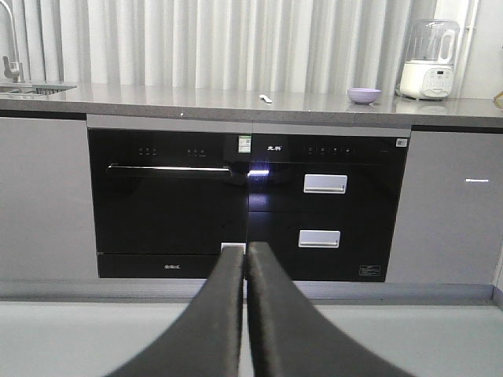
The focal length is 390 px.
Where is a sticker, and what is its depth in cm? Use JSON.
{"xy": [245, 139], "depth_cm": 143.1}
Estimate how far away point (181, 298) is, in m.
1.639
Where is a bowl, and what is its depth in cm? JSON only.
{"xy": [362, 96], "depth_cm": 157.9}
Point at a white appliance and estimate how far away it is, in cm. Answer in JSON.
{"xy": [428, 67], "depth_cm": 179.5}
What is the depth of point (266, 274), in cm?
9.5
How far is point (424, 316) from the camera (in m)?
1.617
